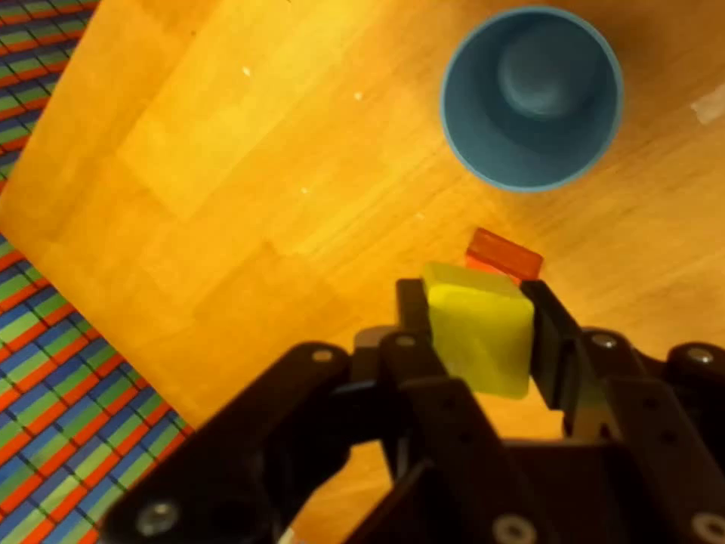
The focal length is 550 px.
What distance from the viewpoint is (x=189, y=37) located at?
0.38 m

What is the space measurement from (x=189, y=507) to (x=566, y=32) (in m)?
0.29

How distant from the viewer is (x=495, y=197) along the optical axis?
0.35 metres

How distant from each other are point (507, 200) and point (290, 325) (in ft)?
0.73

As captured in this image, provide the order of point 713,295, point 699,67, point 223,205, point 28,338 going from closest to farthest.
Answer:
point 699,67, point 713,295, point 223,205, point 28,338

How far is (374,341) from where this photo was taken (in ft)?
0.46

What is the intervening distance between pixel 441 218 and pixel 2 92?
0.65 metres

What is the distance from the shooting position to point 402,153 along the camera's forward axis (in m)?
0.36

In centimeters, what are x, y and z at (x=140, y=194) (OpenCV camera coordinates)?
(-18.7, -6.5, 47.4)

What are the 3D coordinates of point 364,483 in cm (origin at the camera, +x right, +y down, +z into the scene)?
(0.2, 21.1, 55.0)

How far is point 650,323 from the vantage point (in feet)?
1.14

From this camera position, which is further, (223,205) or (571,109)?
(223,205)

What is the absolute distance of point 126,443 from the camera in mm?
627

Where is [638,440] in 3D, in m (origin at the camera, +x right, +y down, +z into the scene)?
(0.044, 0.027, 0.087)

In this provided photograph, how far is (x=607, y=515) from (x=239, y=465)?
0.184ft

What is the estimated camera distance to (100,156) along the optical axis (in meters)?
0.47

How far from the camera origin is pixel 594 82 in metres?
0.29

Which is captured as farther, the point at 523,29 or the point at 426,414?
the point at 523,29

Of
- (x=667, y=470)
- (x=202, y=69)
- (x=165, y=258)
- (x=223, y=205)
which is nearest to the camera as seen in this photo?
(x=667, y=470)

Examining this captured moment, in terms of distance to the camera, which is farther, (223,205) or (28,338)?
(28,338)

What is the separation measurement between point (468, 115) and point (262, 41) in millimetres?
165

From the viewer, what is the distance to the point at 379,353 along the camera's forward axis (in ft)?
0.41
